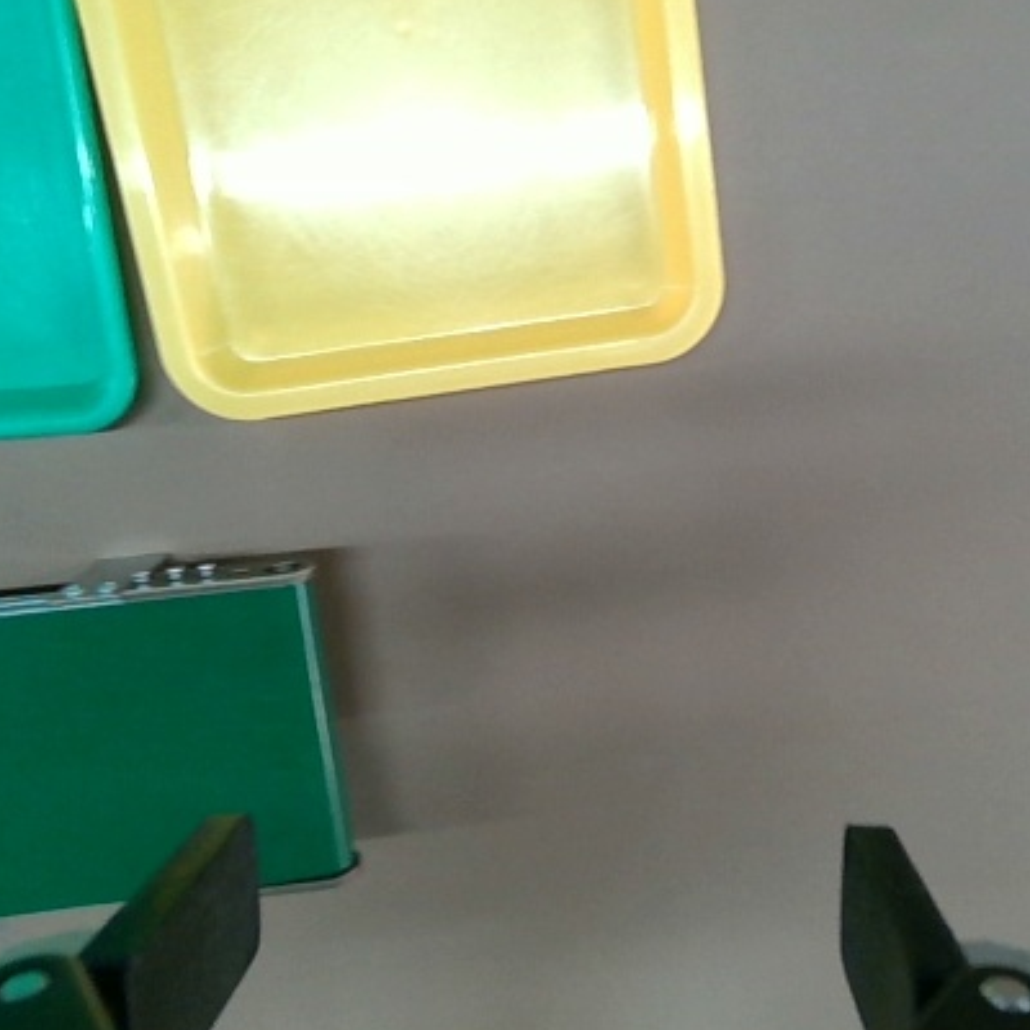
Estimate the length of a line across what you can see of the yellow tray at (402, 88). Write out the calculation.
Physical size ≈ 26.6 cm
Edge pixels: (113, 145), (702, 82)
Apparent size = √((702 - 113)² + (145 - 82)²) = 592 px
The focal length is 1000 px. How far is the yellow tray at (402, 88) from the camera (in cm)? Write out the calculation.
Distance from the camera = focal length · physical size / apparent size = 1000 · 26.6 / 592 = 44.9 cm
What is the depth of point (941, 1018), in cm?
10.1
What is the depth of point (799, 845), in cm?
57.8
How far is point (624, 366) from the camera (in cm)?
48.5
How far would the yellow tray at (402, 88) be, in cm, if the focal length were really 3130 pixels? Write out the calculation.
Distance from the camera = focal length · physical size / apparent size = 3130 · 26.6 / 592 = 140.6 cm
